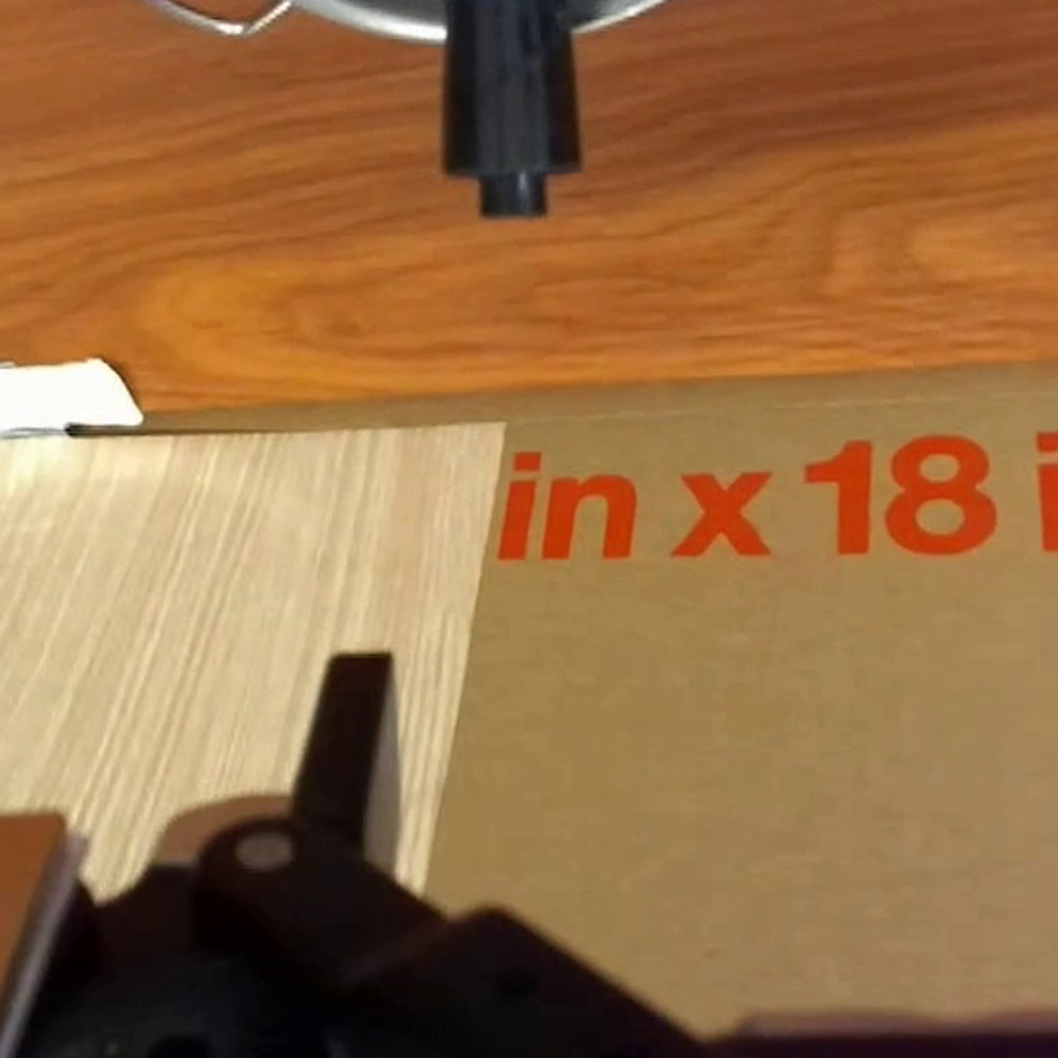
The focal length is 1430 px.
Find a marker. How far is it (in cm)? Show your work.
Location: (485, 100)
Edges: (448, 24), (571, 20)
Span in the image = √((571 - 448)² + (24 - 20)²) = 123 px
True span ≈ 1.4 cm
Depth = focal length × true span / span in the image = 1430 × 1.4 / 123 = 16.3 cm
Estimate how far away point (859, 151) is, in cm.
28.1
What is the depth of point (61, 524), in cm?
39.2
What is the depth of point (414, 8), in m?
0.196
